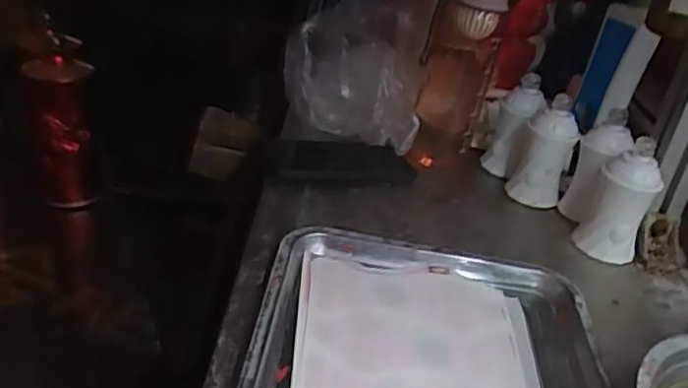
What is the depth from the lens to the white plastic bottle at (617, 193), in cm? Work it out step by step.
Opposite edges: (649, 137), (595, 259)
Actual size across the view ≈ 12.9 cm
Size in the image = √((649 − 595)² + (259 − 137)²) = 133 px
Focal length ≈ 640 px
Distance from the camera = focal length × actual size / size in the image = 640 × 12.9 / 133 = 62.1 cm
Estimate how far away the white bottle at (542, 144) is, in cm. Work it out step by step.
Opposite edges: (567, 95), (527, 206)
Actual size across the view ≈ 12.9 cm
Size in the image = √((567 − 527)² + (206 − 95)²) = 118 px
Distance from the camera = focal length × actual size / size in the image = 640 × 12.9 / 118 = 70.0 cm
